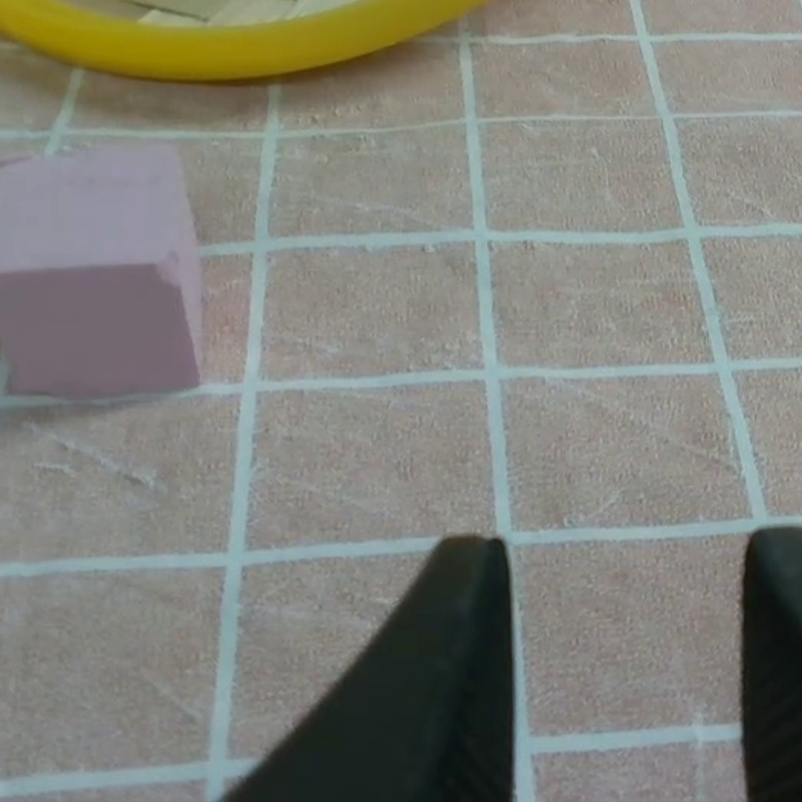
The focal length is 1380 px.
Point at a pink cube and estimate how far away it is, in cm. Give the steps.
Pixel: (87, 223)
Opposite edges: (81, 152), (100, 395)
Size in the image = sqrt((100 - 81)**2 + (395 - 152)**2) = 244 px
Physical size ~ 4.7 cm
Depth = focal length * physical size / size in the image = 1380 * 4.7 / 244 = 26.6 cm
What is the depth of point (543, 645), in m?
0.235
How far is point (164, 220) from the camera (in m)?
0.256
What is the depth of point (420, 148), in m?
0.326
